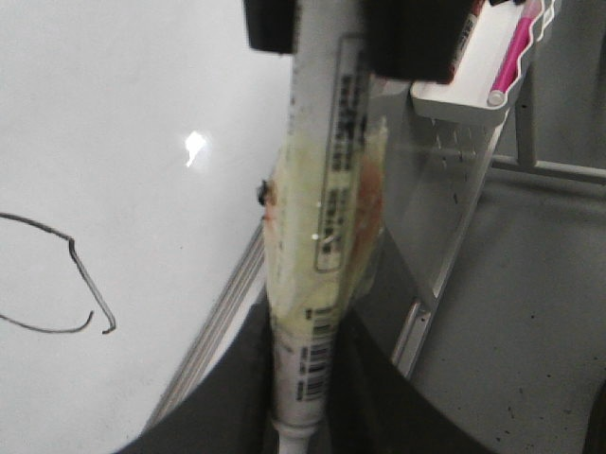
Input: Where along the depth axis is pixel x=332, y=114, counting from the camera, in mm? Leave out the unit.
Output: 71
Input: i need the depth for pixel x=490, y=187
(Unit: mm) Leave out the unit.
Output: 1115
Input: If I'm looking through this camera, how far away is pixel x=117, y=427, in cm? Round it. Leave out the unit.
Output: 20
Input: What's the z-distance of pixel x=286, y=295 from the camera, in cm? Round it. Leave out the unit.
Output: 9
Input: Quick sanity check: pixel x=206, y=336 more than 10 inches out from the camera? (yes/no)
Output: no
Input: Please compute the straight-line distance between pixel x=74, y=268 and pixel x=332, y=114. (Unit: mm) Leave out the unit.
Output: 165
